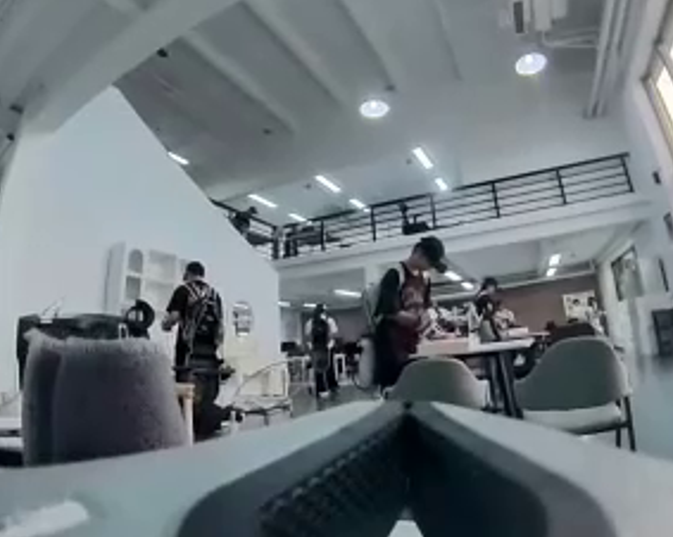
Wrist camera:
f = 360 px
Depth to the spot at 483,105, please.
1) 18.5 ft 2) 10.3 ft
1) 18.5 ft
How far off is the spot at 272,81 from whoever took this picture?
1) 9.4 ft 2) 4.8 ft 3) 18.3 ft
3) 18.3 ft
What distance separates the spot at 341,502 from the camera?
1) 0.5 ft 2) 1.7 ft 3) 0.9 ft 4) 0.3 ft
4) 0.3 ft
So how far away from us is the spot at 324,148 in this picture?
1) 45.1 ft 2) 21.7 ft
2) 21.7 ft
